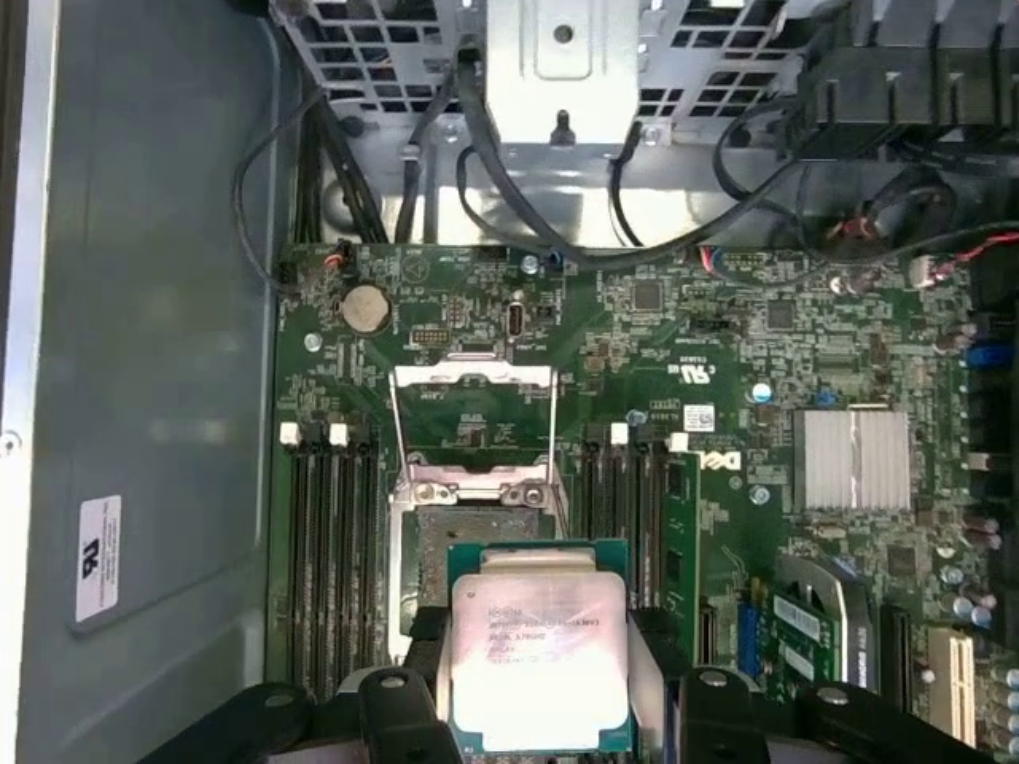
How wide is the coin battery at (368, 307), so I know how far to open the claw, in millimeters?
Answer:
20 millimeters.
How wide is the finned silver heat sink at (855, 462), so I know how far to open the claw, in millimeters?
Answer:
46 millimeters.
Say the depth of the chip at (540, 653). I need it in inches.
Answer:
5.9 inches.
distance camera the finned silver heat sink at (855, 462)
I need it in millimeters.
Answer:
261 millimeters.
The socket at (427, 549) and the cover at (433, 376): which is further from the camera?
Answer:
The socket.
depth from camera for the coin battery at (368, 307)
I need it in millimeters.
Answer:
271 millimeters.
